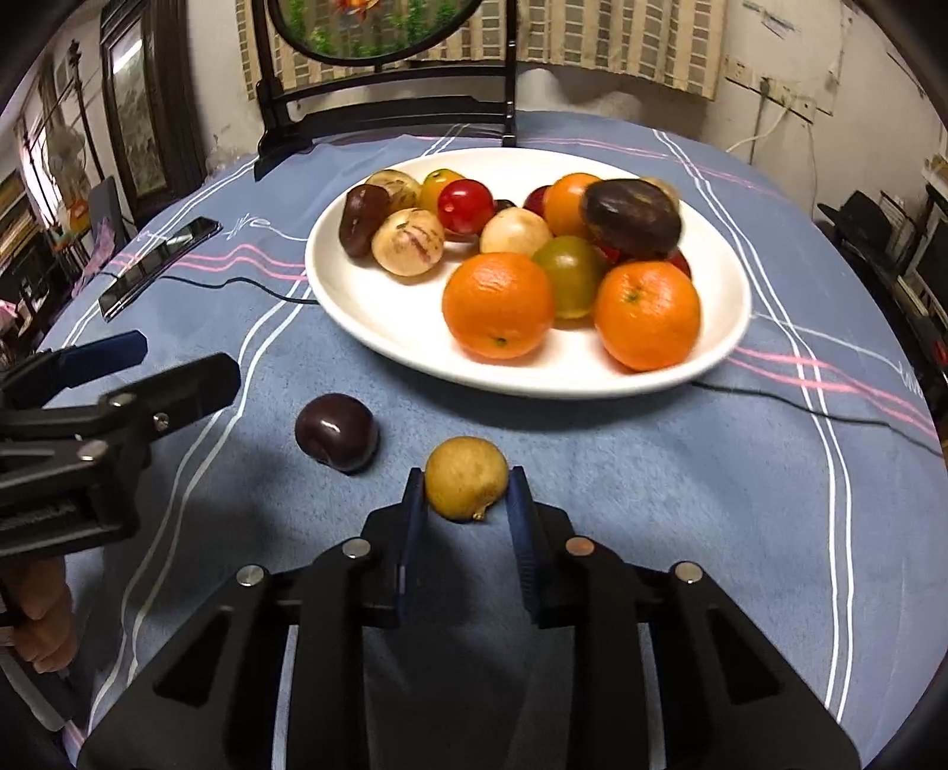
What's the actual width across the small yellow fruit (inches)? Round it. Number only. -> 1
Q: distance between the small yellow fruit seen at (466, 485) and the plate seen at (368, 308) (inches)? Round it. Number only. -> 4
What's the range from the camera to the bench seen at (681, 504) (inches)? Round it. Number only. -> 5
